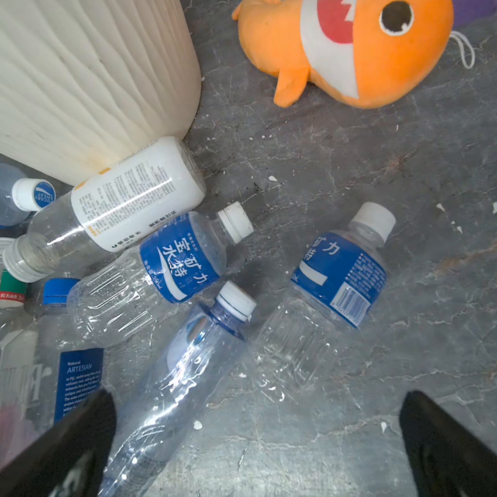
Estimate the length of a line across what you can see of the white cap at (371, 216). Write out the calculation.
Physical span ≈ 2.9 cm
Endpoints: (359, 209), (391, 229)
Span in the image = √((391 − 359)² + (229 − 209)²) = 38 px
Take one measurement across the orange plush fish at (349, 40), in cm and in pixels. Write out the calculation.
Physical span ≈ 18.9 cm
Endpoints: (239, 40), (448, 40)
Span in the image = 448 − 239 = 209 px
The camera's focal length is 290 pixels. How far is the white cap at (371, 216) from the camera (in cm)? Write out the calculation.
Depth = focal length × physical span ÷ span in the image = 290 × 2.9 ÷ 38 = 22.1 cm
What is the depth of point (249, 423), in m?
0.26
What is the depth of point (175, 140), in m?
0.26
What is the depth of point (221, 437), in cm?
25.5
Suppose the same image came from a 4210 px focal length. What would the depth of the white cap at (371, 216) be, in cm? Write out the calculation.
Depth = focal length × physical span ÷ span in the image = 4210 × 2.9 ÷ 38 = 321.3 cm
